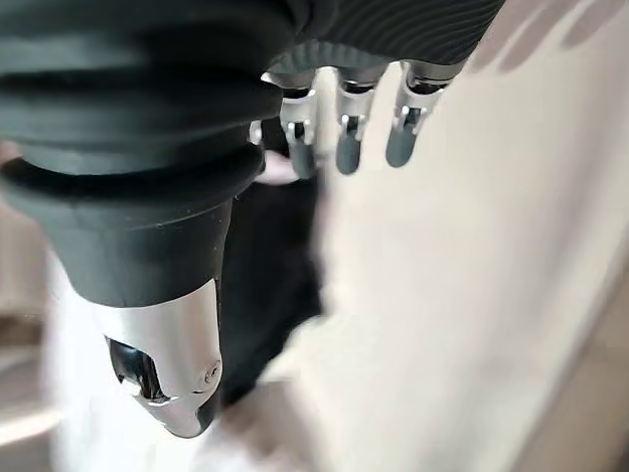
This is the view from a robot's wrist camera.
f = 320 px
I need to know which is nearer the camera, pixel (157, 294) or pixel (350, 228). pixel (157, 294)
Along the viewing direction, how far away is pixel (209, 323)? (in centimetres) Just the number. 7.4
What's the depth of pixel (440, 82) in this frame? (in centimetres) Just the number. 13.3
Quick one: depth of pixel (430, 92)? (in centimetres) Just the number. 14.0
